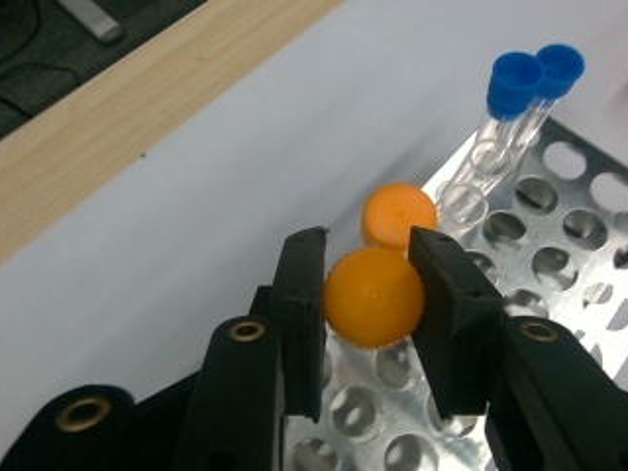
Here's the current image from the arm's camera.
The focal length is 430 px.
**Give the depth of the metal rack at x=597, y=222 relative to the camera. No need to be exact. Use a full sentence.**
From where the picture was taken, the metal rack at x=597, y=222 is about 7 inches away.

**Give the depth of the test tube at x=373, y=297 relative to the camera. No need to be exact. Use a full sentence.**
From where the picture was taken, the test tube at x=373, y=297 is about 3 inches away.

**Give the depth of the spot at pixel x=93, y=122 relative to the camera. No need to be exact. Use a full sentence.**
From where the picture was taken, the spot at pixel x=93, y=122 is about 12 inches away.

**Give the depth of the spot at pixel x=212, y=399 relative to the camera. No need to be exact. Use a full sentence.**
From where the picture was taken, the spot at pixel x=212, y=399 is about 2 inches away.

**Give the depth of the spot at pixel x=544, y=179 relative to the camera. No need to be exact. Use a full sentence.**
From where the picture was taken, the spot at pixel x=544, y=179 is about 7 inches away.

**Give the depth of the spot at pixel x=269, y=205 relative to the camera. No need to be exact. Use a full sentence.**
From where the picture was taken, the spot at pixel x=269, y=205 is about 10 inches away.

